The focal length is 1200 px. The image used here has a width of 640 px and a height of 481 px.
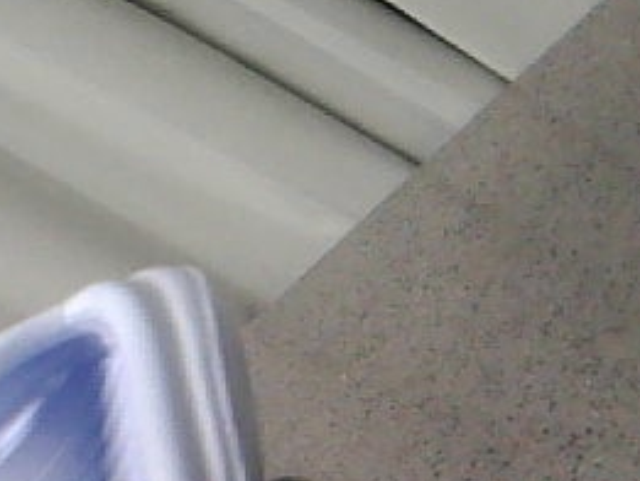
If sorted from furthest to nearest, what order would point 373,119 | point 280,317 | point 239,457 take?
point 280,317 > point 373,119 > point 239,457

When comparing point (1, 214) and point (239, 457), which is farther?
point (1, 214)

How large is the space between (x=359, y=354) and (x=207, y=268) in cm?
19.1

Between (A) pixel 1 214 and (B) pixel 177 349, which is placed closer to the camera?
(B) pixel 177 349

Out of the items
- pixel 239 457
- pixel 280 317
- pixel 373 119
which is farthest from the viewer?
pixel 280 317

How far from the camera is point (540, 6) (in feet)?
2.00

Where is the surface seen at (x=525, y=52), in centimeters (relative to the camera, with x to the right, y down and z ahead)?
(10.5, -9.6, 62.9)

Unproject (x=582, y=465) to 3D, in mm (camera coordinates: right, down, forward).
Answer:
(91, 79, 431)

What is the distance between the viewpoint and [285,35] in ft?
2.11

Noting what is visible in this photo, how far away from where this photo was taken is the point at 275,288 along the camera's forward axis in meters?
0.79

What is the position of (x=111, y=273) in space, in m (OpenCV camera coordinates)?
(-0.136, 0.022, 0.773)

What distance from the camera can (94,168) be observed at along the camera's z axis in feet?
2.46

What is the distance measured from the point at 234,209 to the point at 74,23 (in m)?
0.16

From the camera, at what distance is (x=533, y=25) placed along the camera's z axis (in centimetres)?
61.7

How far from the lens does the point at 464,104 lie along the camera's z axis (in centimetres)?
65.4

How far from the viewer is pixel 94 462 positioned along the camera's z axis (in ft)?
0.54

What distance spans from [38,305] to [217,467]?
69.2 centimetres

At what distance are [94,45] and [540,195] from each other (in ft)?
0.85

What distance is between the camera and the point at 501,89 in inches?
25.52

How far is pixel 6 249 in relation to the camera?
2.494ft

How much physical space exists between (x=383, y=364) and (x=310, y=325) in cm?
11.2

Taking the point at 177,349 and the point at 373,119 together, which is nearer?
the point at 177,349

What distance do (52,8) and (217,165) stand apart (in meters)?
0.13
